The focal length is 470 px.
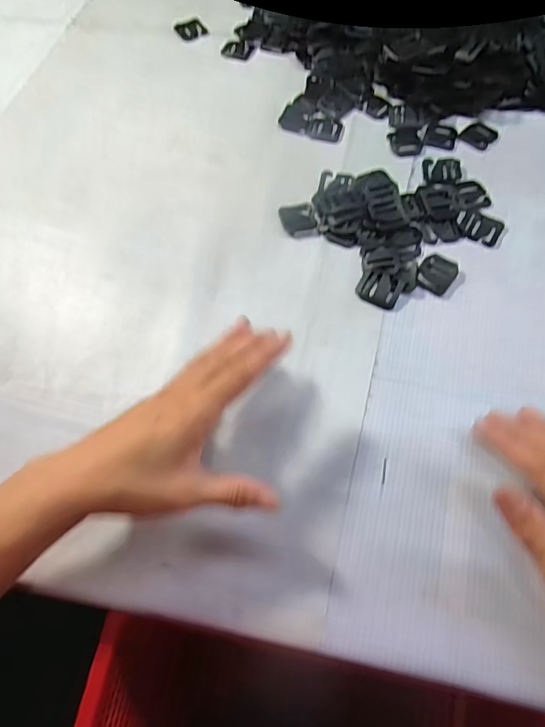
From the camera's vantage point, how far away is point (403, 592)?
287 millimetres

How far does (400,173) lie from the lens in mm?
447

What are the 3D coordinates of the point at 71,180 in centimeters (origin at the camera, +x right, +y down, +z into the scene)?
(-19.9, -18.1, 46.1)

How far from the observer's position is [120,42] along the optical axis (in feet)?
1.856

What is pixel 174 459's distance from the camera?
26.0cm

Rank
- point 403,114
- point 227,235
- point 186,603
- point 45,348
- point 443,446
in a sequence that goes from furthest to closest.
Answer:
point 403,114
point 227,235
point 45,348
point 443,446
point 186,603

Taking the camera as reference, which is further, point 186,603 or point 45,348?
point 45,348

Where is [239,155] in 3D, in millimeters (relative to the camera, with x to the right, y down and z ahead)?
(-33, -209, 469)

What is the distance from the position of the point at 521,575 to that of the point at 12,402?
36.8 cm

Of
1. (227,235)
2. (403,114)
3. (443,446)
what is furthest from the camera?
(403,114)

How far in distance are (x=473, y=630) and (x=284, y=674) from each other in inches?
7.62

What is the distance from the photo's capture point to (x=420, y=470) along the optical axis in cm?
32.0

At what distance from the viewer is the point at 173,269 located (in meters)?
0.403

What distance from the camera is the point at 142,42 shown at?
0.565 m

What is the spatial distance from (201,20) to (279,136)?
0.751ft

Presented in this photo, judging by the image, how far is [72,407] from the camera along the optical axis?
34.7 centimetres

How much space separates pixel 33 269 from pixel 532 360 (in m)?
0.420

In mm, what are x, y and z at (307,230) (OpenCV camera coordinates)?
(31, -120, 420)

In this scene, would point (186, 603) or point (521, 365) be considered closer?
point (186, 603)

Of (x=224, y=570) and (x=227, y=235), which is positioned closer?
(x=224, y=570)

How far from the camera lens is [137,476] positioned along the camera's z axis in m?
0.251

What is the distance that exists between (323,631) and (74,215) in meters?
0.407

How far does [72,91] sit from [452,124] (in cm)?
41.1
